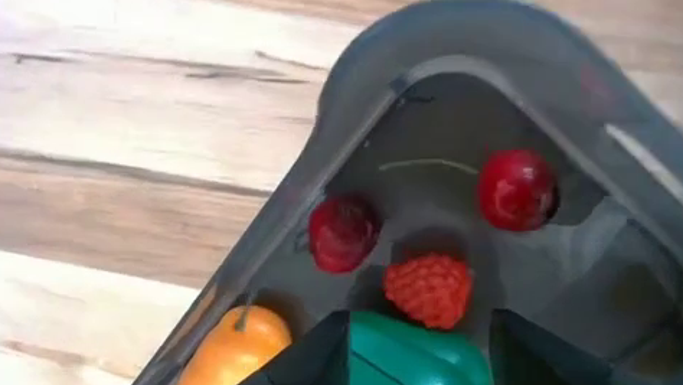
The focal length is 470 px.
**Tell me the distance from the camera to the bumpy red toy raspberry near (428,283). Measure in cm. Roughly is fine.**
Looks like 14 centimeters.

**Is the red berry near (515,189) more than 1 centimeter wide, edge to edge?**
yes

